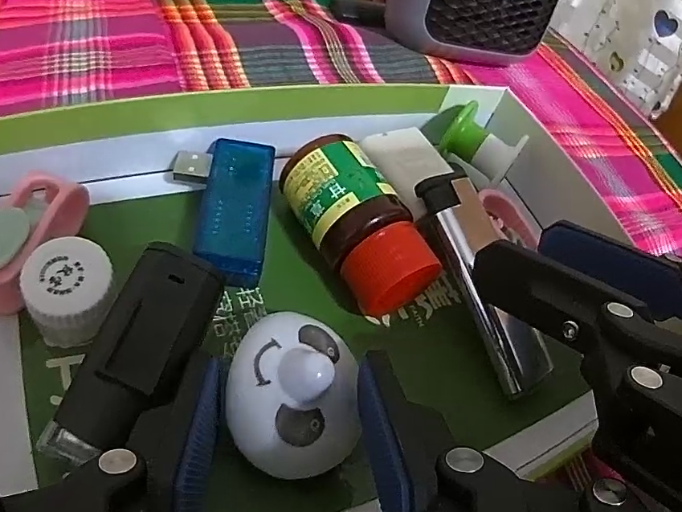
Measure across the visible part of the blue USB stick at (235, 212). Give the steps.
True size ≈ 2.2 cm
Endpoints: (199, 208), (268, 217)
Size in the image = √((268 - 199)² + (217 - 208)²) = 70 px
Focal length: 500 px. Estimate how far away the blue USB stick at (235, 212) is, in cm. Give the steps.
Distance from the camera = focal length × true size / size in the image = 500 × 2.2 / 70 = 15.7 cm
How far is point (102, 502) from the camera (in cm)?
6.6
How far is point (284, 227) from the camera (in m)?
0.173
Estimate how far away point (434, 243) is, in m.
0.160
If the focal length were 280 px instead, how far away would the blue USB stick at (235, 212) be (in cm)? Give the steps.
Distance from the camera = focal length × true size / size in the image = 280 × 2.2 / 70 = 8.8 cm
